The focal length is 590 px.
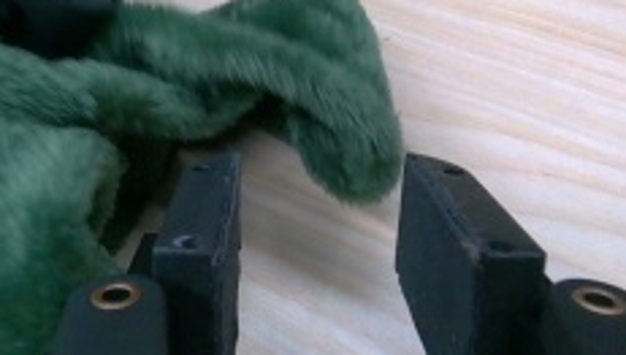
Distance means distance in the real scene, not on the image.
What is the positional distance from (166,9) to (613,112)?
0.133m

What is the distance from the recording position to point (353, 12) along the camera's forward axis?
0.154m

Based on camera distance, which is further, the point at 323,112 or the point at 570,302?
the point at 323,112

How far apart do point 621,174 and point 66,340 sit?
15.9 cm

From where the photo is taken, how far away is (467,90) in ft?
0.624

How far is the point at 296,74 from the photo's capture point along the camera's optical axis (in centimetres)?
13.6

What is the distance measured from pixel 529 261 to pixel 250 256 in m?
0.102

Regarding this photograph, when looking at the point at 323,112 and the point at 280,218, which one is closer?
the point at 323,112

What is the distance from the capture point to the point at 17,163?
11.2 centimetres

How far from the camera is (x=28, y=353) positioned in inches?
3.72

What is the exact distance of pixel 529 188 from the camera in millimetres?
171

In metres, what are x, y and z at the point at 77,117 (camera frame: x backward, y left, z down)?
(-0.110, 0.046, -0.012)

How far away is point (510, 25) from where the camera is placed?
8.00 inches

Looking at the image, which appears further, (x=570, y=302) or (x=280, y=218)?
(x=280, y=218)

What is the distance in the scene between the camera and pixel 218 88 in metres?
0.141

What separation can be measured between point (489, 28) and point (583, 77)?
0.112 ft

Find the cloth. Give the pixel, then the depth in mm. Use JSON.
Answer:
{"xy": [340, 90], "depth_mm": 136}

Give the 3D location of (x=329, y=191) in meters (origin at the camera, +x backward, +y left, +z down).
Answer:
(-0.139, -0.003, 0.003)
